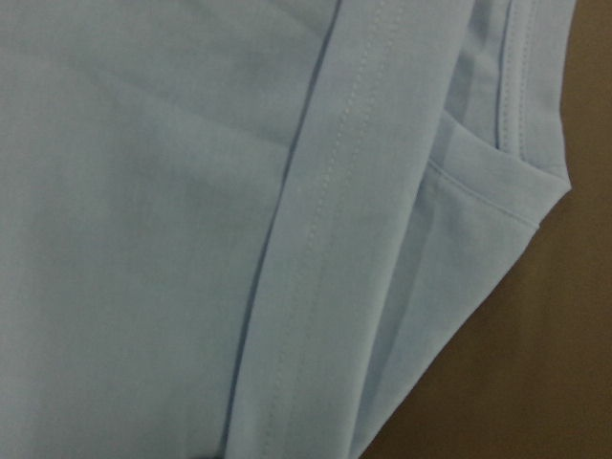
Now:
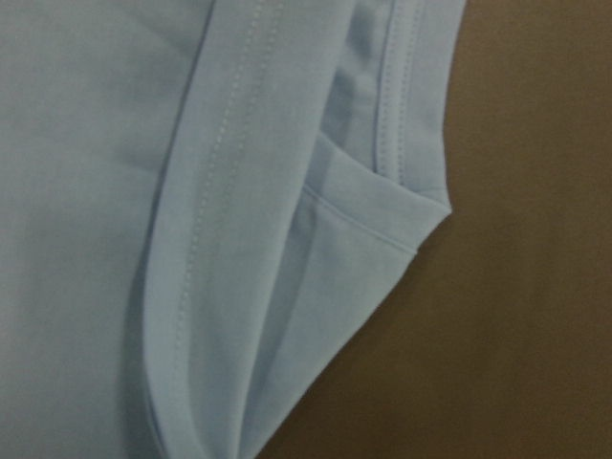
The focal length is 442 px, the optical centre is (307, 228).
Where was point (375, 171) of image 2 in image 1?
[498, 148]
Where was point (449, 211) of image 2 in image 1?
[570, 187]
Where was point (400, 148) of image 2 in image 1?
[521, 126]
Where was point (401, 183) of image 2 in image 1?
[523, 159]
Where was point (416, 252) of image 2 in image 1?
[539, 226]
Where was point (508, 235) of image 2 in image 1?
out of view
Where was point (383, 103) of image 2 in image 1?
[505, 83]
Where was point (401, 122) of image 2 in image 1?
[521, 101]
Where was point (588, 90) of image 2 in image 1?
out of view
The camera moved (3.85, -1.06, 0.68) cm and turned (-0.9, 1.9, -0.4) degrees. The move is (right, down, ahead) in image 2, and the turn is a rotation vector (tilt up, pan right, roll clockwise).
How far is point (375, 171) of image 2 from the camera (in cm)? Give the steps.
In image 1: (498, 148)
Lens distortion: small
With the camera's turn undone = (498, 148) rotated by (0.9, -1.9, 0.4) degrees = (482, 143)
Shift in x = 482 - 375 = 107 px
Pixels from centre = 482 - 307 = 175 px
Depth = (focal length · move right - pixels from centre · move ahead) / shift = (442 · 3.85 - 175 · 0.68) / 107 = (1701.7 - 119) / 107 = 1582.7 / 107 = 14.8 cm
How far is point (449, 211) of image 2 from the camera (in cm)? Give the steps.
In image 1: (570, 187)
Lens distortion: small
With the camera's turn undone = (570, 187) rotated by (0.9, -1.9, 0.4) degrees = (551, 183)
Shift in x = 551 - 449 = 102 px
Pixels from centre = 551 - 307 = 244 px
Depth = (focal length · move right - pixels from centre · move ahead) / shift = (442 · 3.85 - 244 · 0.68) / 102 = (1701.7 - 165.92) / 102 = 1535.78 / 102 = 15.1 cm
